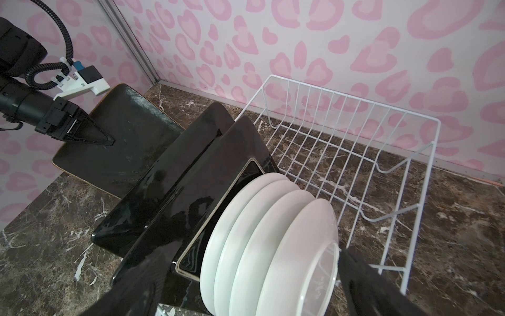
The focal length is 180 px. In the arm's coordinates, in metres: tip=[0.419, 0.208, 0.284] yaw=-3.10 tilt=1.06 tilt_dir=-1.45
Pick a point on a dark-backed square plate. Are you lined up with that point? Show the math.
Dark-backed square plate: pixel (123, 225)
Where the gripper would land if it went straight down: (265, 271)
Gap right in the image ≈ -0.149 m
Gap up in the image ≈ 0.038 m
Image right, in the arm's axes = (cos(yaw), sin(yaw)) = (cos(-3.10), sin(-3.10)) = (-0.999, -0.042)
Image up, in the arm's axes = (-sin(yaw), cos(yaw)) = (0.042, -0.999)
Move = gap right × image right + gap up × image up = -0.149 × (-0.999, -0.042) + 0.038 × (0.042, -0.999) = (0.150, -0.032) m
Target = tip + move = (0.419, 0.208) + (0.150, -0.032) = (0.569, 0.176) m
Distance to move = √(0.150² + (-0.032)²) = 0.153 m
Lined up (within 0.02 m)? 0.153 ≥ 0.02, so no
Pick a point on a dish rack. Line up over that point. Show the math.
Dish rack: pixel (344, 145)
Where the gripper would land if it went straight down: (265, 271)
Gap right in the image ≈ 0.192 m
Gap up in the image ≈ 0.259 m
Image right, in the arm's axes = (cos(yaw), sin(yaw)) = (cos(-3.10), sin(-3.10)) = (-0.999, -0.042)
Image up, in the arm's axes = (-sin(yaw), cos(yaw)) = (0.042, -0.999)
Move = gap right × image right + gap up × image up = 0.192 × (-0.999, -0.042) + 0.259 × (0.042, -0.999) = (-0.181, -0.267) m
Target = tip + move = (0.419, 0.208) + (-0.181, -0.267) = (0.238, -0.059) m
Distance to move = √((-0.181)² + (-0.267)²) = 0.323 m
Lined up before the move (within 0.02 m)? 0.323 ≥ 0.02, so no
